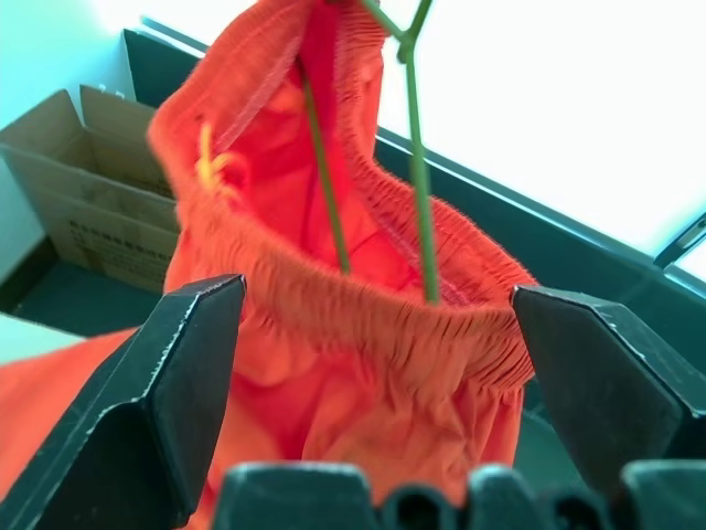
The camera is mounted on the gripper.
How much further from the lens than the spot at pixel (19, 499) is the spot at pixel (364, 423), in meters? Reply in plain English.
The depth gap between the spot at pixel (19, 499) and the farther spot at pixel (364, 423) is 0.067 m.
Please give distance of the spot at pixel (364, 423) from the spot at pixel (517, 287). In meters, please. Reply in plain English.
The distance of the spot at pixel (364, 423) from the spot at pixel (517, 287) is about 0.054 m.
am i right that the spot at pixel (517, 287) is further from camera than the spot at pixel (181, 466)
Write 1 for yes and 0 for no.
1
